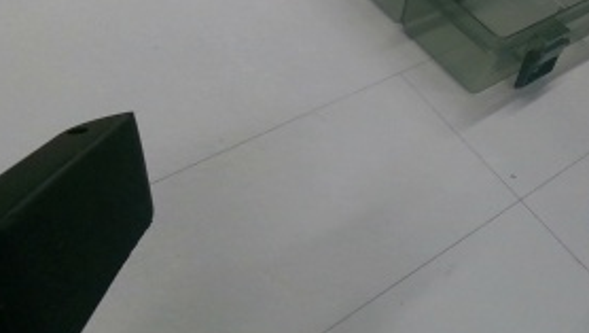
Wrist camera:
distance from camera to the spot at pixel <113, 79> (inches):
9.6
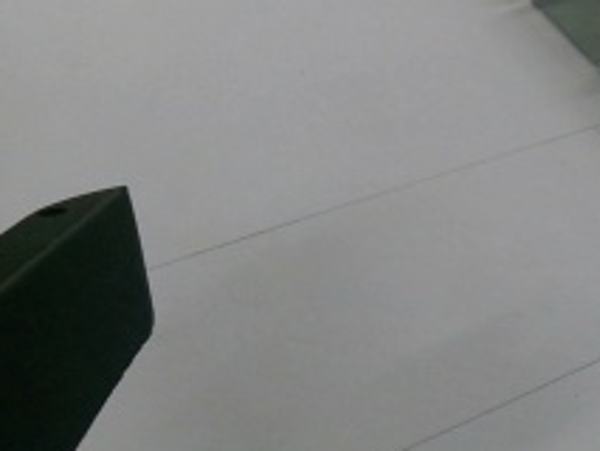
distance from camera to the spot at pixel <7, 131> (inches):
11.0
